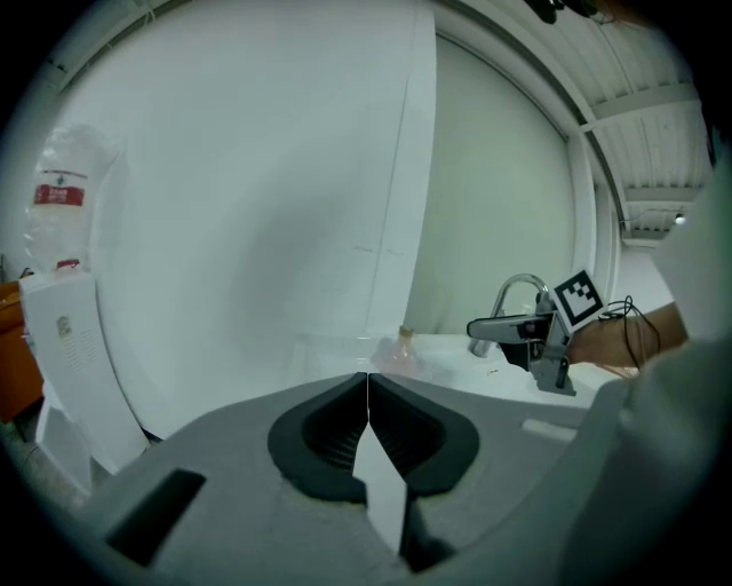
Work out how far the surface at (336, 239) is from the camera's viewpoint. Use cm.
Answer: 35.9 cm
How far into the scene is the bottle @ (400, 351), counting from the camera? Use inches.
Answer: 13.4 in
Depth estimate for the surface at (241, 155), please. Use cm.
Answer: 27.9 cm
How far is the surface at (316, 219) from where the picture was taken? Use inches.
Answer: 13.5 in
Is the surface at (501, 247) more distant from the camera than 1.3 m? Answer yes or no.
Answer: no
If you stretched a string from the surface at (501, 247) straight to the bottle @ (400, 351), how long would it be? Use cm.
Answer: 70.0 cm
